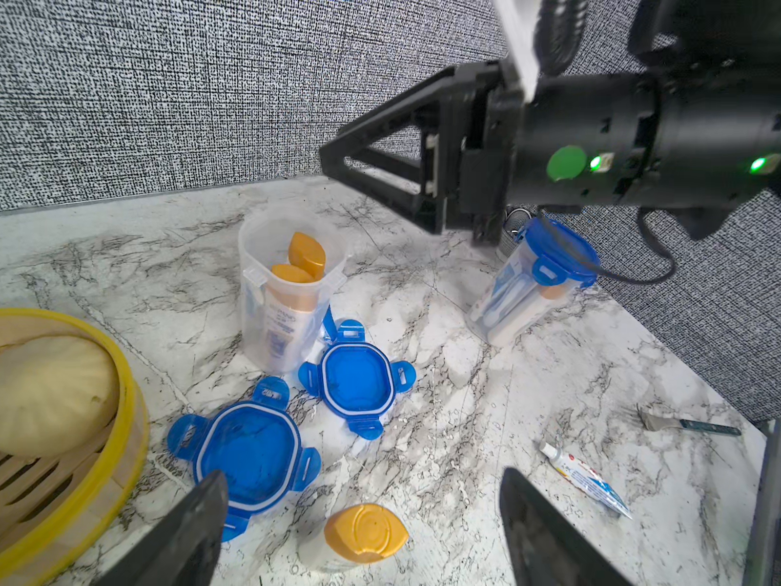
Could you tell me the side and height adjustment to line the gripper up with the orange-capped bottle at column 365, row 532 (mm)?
right 4, down 85
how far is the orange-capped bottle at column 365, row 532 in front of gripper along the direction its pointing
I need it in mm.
35
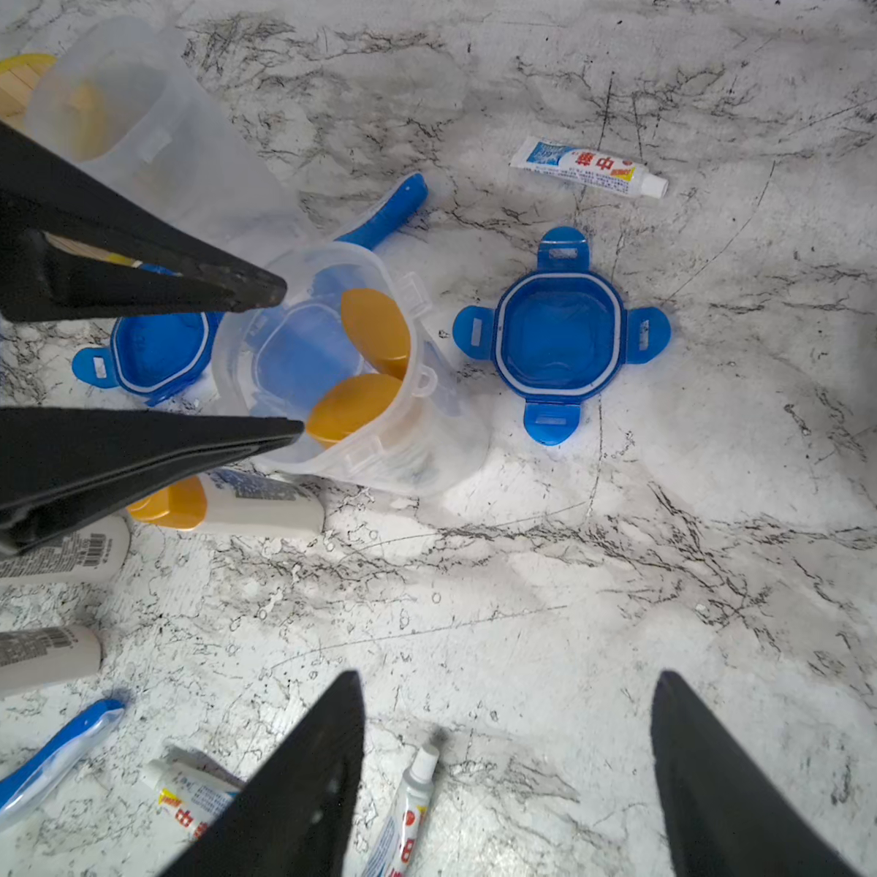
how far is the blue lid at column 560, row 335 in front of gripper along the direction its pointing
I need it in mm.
242
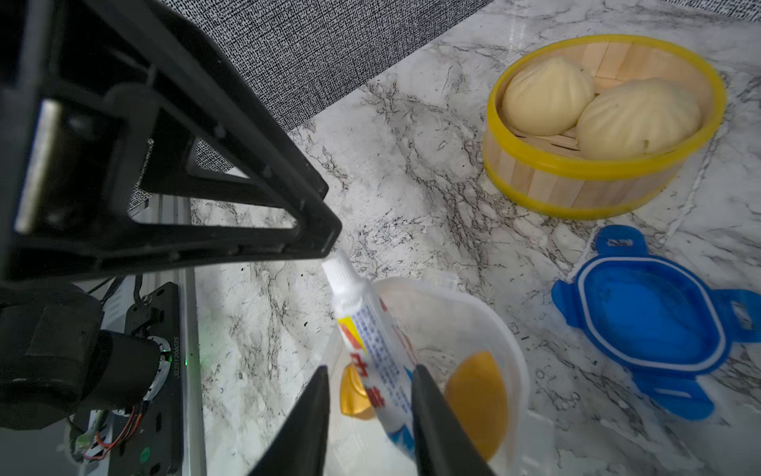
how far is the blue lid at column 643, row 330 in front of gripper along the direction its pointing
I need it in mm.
81
